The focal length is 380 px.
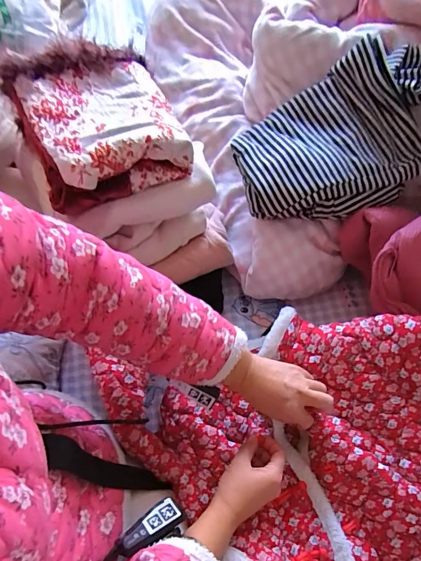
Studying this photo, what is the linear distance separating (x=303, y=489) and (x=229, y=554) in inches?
5.83

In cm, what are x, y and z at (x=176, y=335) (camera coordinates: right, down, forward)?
(-3.4, 6.7, 41.3)

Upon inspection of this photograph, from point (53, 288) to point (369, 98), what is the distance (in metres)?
0.569

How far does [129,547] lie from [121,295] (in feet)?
0.816

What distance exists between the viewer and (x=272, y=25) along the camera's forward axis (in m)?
0.784

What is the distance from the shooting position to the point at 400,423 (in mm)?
464

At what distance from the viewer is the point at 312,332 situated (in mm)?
556

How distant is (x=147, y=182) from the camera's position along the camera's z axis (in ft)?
1.966

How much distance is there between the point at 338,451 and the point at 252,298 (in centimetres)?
32.9

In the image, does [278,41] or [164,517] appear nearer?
[164,517]

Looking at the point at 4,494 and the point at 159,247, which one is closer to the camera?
the point at 4,494

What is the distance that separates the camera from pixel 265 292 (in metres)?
0.691

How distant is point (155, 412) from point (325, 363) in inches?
11.27

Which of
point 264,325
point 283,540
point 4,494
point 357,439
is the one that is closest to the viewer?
point 4,494

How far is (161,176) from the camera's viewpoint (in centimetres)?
60.3

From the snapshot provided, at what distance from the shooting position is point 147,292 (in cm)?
40.3

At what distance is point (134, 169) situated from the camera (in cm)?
59.4

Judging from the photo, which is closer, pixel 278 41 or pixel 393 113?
pixel 393 113

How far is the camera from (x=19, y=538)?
0.673 feet

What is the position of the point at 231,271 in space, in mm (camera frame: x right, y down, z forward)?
(46, 0, 732)

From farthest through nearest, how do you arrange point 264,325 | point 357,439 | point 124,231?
point 264,325 → point 124,231 → point 357,439

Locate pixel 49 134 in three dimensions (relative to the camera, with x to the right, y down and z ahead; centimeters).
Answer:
(-18.6, -15.5, 56.9)

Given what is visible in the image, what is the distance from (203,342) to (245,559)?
0.844 ft
